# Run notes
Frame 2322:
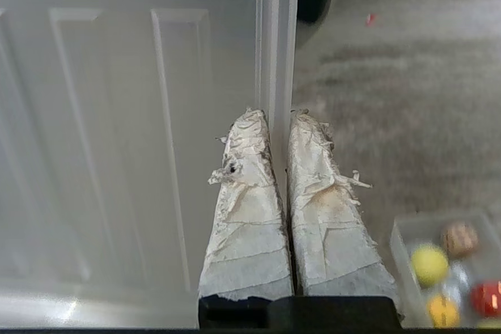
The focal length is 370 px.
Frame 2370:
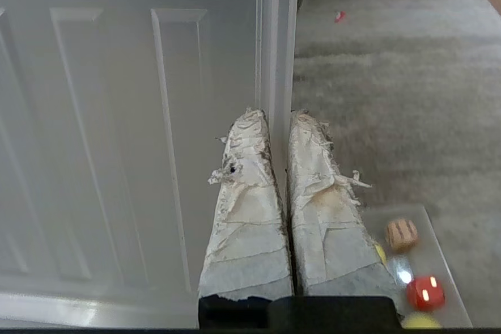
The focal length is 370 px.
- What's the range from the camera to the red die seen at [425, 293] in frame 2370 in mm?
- 627 mm
